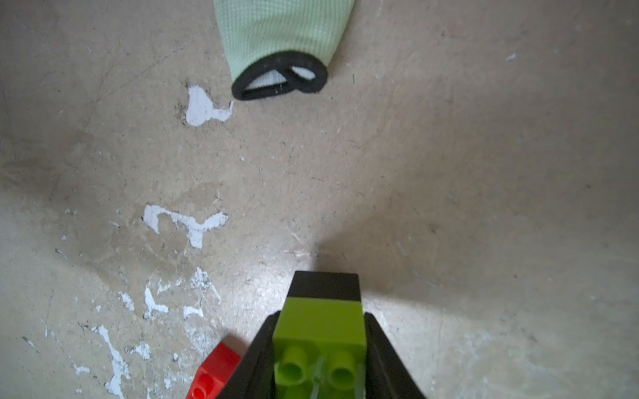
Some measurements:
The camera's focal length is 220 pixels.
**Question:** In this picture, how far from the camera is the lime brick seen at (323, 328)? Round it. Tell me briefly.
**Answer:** Measured from the camera, the lime brick seen at (323, 328) is 8 cm away.

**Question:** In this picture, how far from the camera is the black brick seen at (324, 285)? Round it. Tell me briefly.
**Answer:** Measured from the camera, the black brick seen at (324, 285) is 10 cm away.

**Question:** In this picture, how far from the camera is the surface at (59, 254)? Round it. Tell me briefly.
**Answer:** Measured from the camera, the surface at (59, 254) is 17 cm away.

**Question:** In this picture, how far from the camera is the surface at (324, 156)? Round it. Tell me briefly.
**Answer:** Measured from the camera, the surface at (324, 156) is 12 cm away.

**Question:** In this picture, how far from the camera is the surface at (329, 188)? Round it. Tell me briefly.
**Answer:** Measured from the camera, the surface at (329, 188) is 12 cm away.

